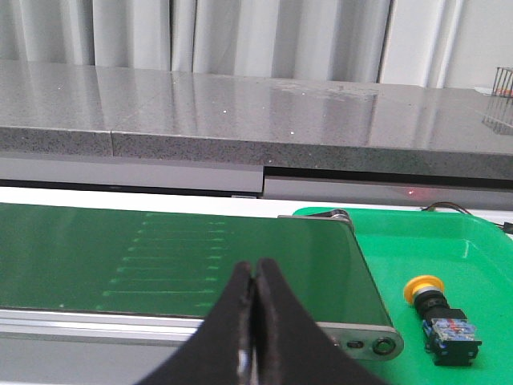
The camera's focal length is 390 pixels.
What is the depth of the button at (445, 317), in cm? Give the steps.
Physical size ≈ 3.8 cm
Edge pixels: (423, 333), (459, 309)
Size in the image = √((459 - 423)² + (333 - 309)²) = 43 px
Depth = focal length · physical size / size in the image = 390 · 3.8 / 43 = 34.5 cm
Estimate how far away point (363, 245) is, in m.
0.500
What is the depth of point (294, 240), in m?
0.374
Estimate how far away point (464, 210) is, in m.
0.597
